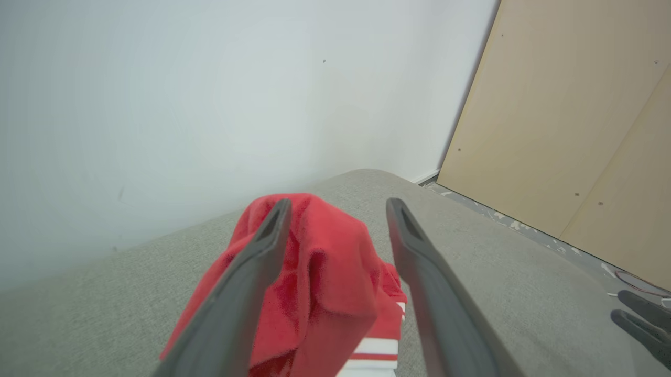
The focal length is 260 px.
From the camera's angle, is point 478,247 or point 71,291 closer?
point 71,291

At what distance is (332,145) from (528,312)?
1.710 feet

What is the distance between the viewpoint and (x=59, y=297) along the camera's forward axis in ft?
0.675

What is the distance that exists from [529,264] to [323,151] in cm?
48.4

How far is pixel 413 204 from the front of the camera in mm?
496

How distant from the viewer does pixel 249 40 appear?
41.2cm

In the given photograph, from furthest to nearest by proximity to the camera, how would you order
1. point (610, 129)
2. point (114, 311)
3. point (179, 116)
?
point (610, 129) > point (179, 116) > point (114, 311)

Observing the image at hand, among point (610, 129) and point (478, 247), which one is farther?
point (610, 129)

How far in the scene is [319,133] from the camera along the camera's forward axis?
615 millimetres

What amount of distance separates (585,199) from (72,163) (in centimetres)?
139.1

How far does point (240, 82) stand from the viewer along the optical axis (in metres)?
0.431

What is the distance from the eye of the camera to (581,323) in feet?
1.003

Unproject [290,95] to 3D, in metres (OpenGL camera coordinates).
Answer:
(-0.092, 0.213, -0.513)

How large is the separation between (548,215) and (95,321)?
1.338 metres

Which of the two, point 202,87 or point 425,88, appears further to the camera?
point 425,88

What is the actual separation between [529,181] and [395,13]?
85.5 centimetres

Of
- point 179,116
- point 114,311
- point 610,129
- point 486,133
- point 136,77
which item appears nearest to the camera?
point 114,311

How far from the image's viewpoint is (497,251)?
41.1 cm

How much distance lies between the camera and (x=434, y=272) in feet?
0.248

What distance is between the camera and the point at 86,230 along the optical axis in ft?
1.164

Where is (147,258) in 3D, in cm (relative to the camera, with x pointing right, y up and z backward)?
(-20.2, -6.2, -26.4)

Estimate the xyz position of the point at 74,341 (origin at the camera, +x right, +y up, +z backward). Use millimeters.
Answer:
(-195, -106, -176)

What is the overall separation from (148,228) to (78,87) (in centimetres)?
22.5
